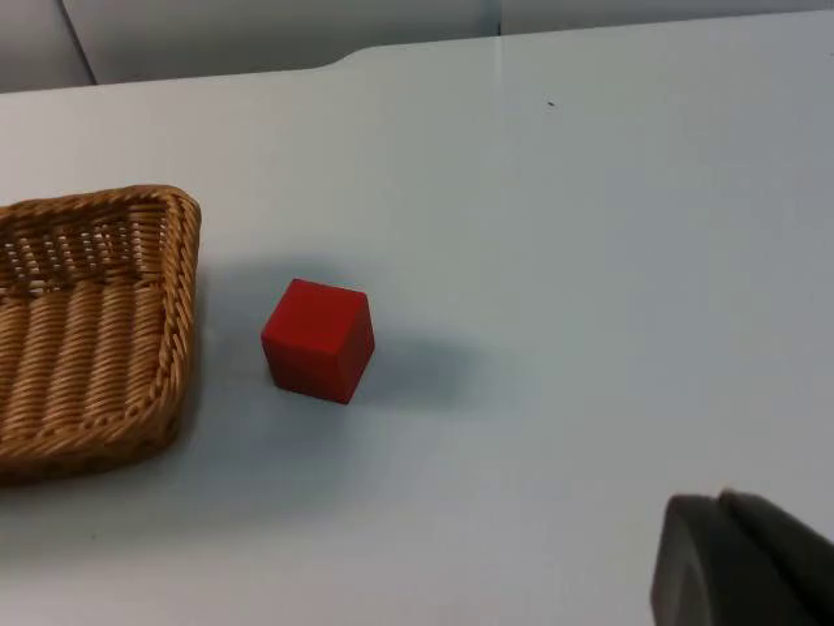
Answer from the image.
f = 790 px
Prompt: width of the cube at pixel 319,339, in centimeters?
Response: about 7.2 centimeters

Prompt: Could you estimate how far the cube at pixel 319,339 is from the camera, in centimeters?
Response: about 45.6 centimeters

